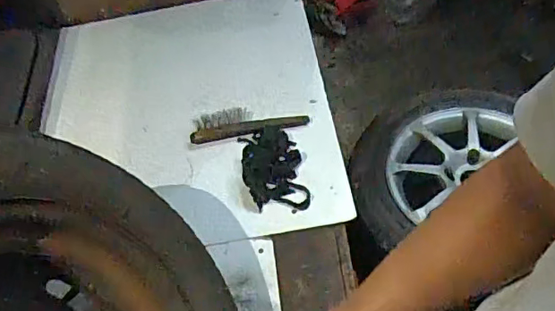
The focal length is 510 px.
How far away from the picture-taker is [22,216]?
0.547 m

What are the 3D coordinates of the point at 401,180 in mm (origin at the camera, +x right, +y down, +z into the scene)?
(281, 56, 1162)

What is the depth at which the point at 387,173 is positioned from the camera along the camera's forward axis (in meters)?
1.180

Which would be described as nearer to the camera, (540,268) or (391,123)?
(540,268)

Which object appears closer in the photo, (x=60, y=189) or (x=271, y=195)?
(x=60, y=189)

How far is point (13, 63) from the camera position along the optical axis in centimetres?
90.7

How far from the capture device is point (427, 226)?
16.66 inches

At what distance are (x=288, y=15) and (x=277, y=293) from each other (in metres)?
0.609

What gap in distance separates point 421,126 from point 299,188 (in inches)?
21.74

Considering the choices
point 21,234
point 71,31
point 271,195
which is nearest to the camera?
point 21,234

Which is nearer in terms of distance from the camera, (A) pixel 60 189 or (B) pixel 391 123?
(A) pixel 60 189

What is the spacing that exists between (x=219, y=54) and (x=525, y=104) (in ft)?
2.660

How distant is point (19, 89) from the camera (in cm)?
90.7

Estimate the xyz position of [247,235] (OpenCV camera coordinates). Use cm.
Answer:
(-4.6, 12.4, 79.0)

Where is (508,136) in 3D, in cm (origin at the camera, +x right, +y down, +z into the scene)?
(54.5, -4.5, 121.5)

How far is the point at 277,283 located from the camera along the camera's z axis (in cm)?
73.8

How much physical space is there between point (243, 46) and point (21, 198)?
62.8 cm

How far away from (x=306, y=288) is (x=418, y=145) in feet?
2.022

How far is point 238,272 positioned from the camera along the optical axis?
752mm

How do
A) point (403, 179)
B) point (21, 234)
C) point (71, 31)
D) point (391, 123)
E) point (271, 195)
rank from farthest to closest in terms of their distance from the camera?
point (391, 123) > point (403, 179) > point (71, 31) > point (271, 195) > point (21, 234)

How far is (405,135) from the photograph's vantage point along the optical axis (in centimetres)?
126.1

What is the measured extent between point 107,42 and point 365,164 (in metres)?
0.664

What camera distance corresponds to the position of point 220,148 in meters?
0.899
